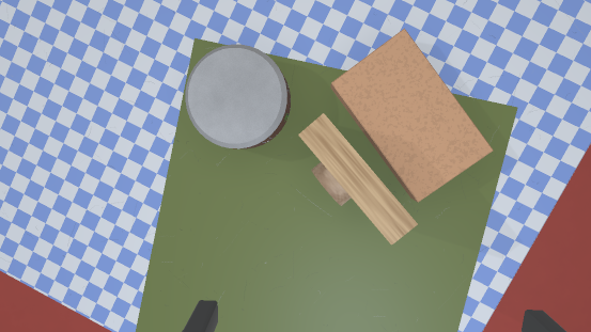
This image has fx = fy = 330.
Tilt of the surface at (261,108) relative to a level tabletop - 0°
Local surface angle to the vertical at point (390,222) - 90°
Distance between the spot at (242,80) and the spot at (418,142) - 5.9 inches
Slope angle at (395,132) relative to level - 0°
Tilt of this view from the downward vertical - 7°
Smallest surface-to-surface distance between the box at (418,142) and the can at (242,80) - 1.4 inches
